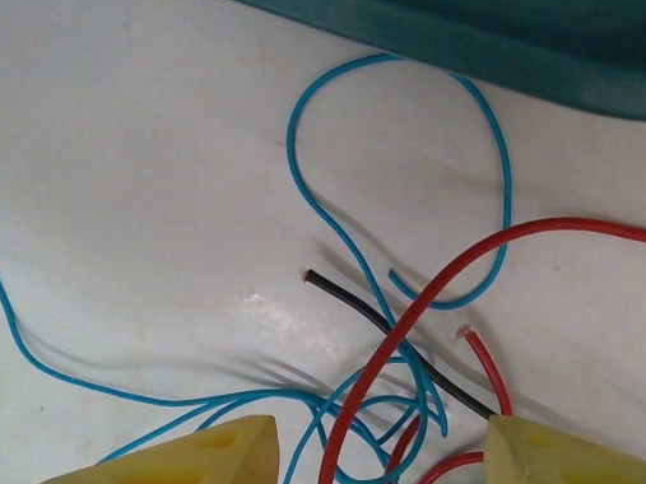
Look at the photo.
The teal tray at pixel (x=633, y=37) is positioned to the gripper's right.
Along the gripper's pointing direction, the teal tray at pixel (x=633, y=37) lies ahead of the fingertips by 0.054 m.
